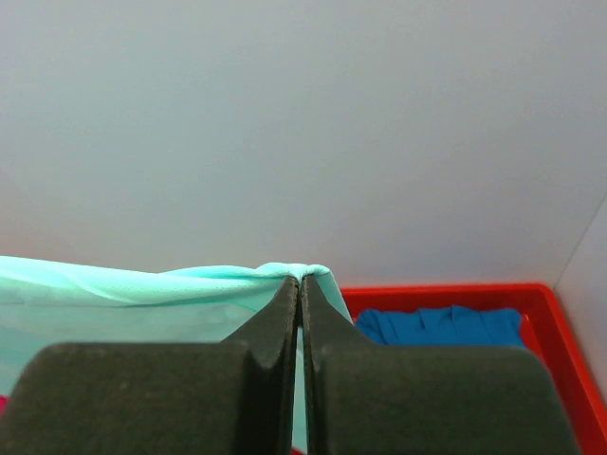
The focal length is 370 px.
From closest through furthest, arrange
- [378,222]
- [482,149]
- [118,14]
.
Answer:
[118,14] < [482,149] < [378,222]

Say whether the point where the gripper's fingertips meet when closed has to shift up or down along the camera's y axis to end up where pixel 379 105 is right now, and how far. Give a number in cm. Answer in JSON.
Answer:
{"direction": "up", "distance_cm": 16.2}

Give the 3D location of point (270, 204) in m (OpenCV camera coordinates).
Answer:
(-0.048, -0.040, 0.545)

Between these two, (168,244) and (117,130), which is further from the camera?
(168,244)

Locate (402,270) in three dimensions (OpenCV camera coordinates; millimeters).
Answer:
(166, 66, 628)

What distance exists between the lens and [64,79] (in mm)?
424

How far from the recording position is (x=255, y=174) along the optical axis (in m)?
0.507

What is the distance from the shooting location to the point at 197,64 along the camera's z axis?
0.401 metres

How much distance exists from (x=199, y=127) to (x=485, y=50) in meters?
0.327

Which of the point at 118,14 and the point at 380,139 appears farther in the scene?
the point at 380,139

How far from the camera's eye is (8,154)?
1.675 feet

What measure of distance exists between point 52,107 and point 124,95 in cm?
10.0

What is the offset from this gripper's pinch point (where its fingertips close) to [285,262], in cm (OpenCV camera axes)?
(-2.9, 3.3, 48.5)

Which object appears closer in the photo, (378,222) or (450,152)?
(450,152)

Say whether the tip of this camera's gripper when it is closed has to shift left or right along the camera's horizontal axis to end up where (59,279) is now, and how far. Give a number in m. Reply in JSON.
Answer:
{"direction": "left", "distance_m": 0.125}

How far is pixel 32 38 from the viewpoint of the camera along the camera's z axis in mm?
392

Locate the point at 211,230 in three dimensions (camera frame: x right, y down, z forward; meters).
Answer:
(-0.146, -0.001, 0.594)

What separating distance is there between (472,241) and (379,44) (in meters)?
0.334

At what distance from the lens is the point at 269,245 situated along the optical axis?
61.0 cm

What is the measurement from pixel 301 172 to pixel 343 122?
0.304 feet

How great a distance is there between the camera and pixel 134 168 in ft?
1.684

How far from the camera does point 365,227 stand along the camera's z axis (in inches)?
22.12

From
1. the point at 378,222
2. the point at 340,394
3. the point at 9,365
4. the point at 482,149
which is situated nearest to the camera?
the point at 340,394

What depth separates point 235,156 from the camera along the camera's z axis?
48.8cm

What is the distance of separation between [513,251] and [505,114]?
24.9cm

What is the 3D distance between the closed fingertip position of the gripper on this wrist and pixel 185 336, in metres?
0.098

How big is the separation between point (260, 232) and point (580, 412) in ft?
1.678
